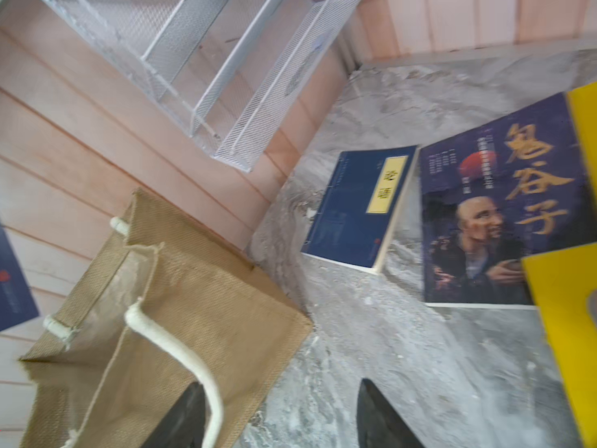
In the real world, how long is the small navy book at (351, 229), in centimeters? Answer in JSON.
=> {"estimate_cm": 18.7}
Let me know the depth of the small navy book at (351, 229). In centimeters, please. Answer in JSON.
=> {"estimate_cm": 40.7}
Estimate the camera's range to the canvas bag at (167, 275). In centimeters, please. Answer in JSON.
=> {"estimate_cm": 23.3}
